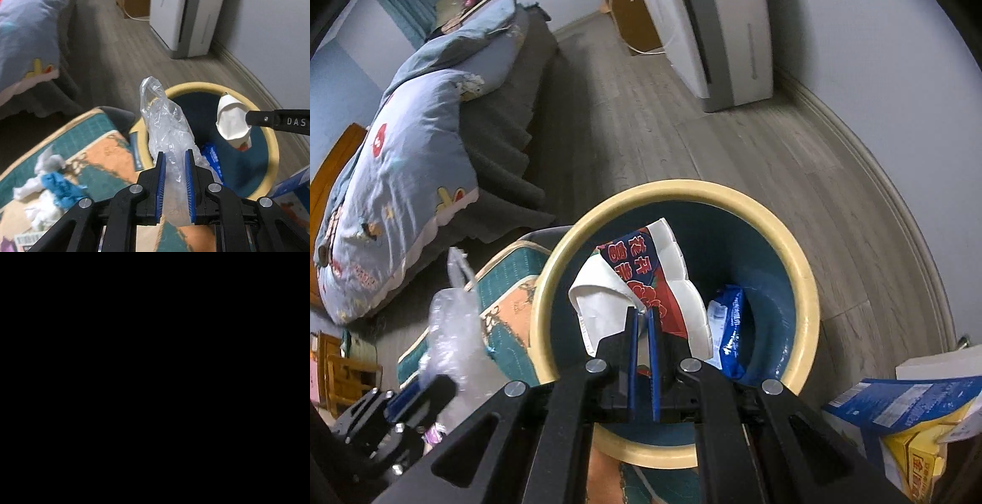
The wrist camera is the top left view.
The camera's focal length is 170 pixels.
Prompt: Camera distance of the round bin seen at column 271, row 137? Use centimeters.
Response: ~26.2 cm

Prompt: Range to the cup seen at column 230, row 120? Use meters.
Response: ~0.190 m

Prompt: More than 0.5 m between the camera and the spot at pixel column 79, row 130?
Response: no

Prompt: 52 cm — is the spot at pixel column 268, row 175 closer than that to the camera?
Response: yes

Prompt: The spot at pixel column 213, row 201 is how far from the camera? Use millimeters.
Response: ~72 mm

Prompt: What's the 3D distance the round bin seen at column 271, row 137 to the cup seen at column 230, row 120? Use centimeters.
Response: ~15.0 cm

